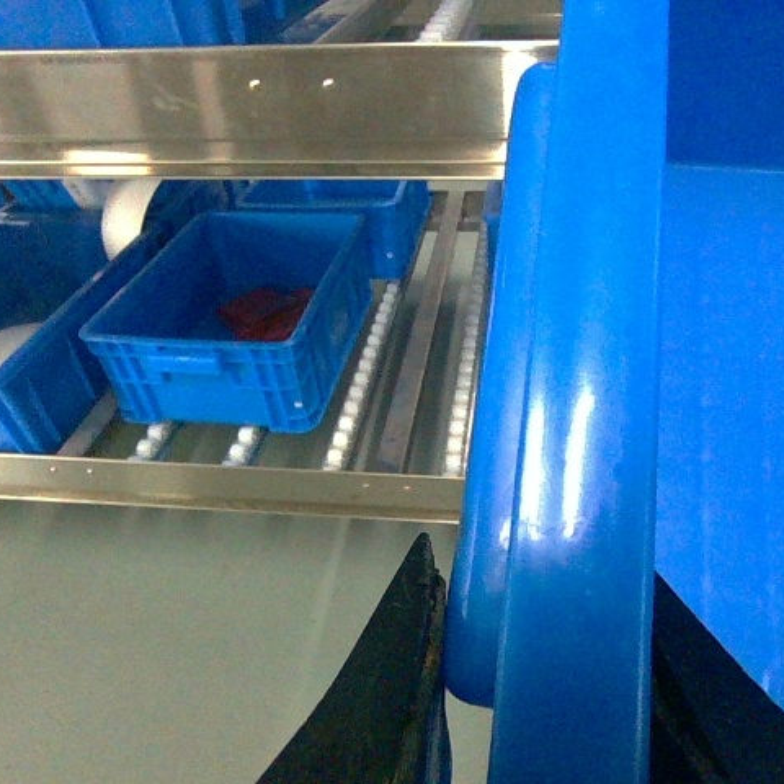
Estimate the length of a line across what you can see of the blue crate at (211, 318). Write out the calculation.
Actual span ≈ 39.4 cm
Edges: (99, 313), (360, 325)
Span in the image = √((360 − 99)² + (325 − 313)²) = 261 px
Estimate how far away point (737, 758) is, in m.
0.062
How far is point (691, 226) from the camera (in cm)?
26.3
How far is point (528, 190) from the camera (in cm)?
8.6
